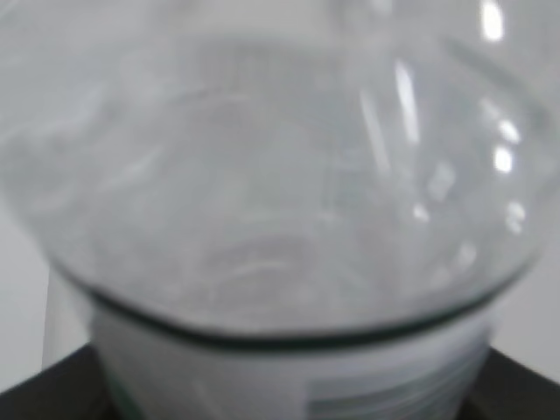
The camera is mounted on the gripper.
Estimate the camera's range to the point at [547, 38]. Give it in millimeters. 390
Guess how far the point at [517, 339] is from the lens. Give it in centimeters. 33.4
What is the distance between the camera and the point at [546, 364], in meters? 0.318
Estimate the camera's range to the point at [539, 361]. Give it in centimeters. 32.0
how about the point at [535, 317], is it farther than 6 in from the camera yes
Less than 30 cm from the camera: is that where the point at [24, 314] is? no
